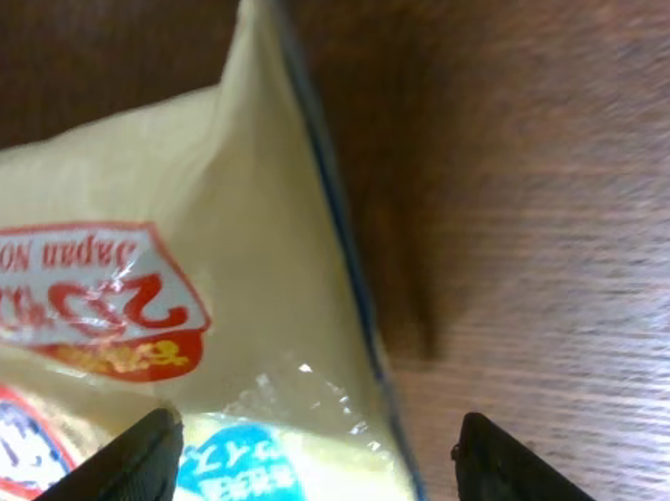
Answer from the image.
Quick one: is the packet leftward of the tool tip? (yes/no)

yes

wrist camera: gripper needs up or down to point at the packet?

Seen from the hand camera, aiming at the packet calls for a shift up.

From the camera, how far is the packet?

From the lens, the packet is about 3.2 in away.

